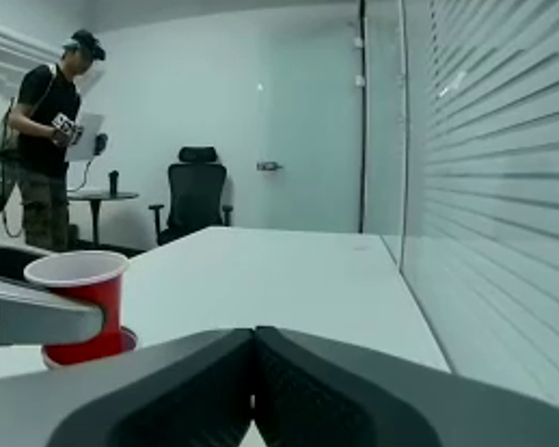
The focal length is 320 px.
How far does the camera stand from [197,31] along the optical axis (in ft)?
9.425

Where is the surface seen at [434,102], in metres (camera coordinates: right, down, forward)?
(0.281, -0.208, 0.531)

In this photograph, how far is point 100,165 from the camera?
329.8cm

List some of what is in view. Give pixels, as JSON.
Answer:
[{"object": "person", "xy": [48, 158]}]

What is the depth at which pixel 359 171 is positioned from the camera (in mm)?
2705

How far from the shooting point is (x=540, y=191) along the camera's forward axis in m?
0.243

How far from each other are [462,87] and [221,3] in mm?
3228

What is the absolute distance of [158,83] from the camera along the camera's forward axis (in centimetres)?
302.6

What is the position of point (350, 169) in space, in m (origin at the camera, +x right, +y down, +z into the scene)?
(0.608, -0.448, 2.721)

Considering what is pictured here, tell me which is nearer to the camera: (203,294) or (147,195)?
(203,294)

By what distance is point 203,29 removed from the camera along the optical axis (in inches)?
112.42

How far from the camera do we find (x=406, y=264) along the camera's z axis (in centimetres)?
69.7

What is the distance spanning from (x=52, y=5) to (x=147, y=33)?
1.182 m

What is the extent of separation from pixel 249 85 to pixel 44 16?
244.5cm

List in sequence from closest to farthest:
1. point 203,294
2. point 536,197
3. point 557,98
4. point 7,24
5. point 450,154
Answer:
point 557,98 → point 536,197 → point 450,154 → point 203,294 → point 7,24

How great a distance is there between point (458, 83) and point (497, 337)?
0.340 meters

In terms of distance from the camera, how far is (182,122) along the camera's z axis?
3021 millimetres

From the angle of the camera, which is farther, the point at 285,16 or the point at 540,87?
the point at 285,16
